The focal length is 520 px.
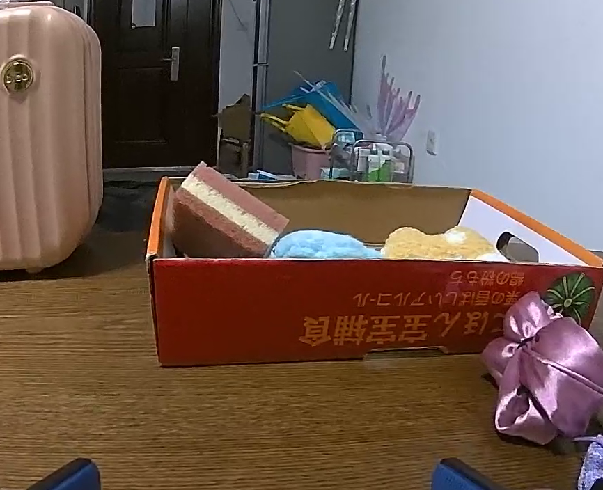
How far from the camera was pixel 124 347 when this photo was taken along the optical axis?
1.064 feet

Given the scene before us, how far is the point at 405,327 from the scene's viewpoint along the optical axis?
32.9 centimetres

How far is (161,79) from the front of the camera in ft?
14.55

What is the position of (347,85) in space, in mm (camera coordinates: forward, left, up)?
(3010, -280, 959)

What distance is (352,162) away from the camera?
2037 mm

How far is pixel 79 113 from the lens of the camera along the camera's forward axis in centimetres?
40.3

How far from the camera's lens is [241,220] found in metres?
0.33

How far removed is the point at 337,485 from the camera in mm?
223

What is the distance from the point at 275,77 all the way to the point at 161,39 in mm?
1982

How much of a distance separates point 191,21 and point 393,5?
8.570 feet

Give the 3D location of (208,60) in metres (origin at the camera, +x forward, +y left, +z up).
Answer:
(4.456, 0.802, 1.690)

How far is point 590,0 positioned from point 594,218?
51.4cm

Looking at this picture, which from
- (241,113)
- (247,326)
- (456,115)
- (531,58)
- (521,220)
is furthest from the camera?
(241,113)

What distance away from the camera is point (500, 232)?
1.632 feet

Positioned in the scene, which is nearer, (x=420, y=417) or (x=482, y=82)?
(x=420, y=417)

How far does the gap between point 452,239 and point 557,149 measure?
0.93m

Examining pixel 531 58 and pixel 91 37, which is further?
pixel 531 58

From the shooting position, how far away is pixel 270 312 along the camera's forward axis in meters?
0.30

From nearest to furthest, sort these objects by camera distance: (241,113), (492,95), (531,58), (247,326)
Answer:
(247,326) → (531,58) → (492,95) → (241,113)

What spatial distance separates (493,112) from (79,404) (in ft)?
4.83

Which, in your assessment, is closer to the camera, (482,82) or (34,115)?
(34,115)

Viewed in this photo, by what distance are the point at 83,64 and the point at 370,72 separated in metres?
2.43

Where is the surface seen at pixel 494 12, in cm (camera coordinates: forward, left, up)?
(141.1, -58.9, 73.0)
